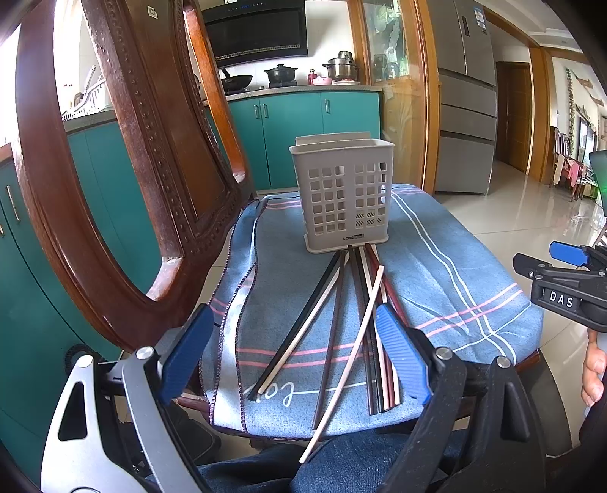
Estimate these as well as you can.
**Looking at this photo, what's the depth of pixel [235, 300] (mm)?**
288 millimeters from the camera.

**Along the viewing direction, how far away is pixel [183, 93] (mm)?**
251 millimeters from the camera.

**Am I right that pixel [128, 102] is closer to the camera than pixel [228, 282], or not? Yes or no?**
yes

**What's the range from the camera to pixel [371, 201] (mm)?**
Somewhere near 338 millimeters.

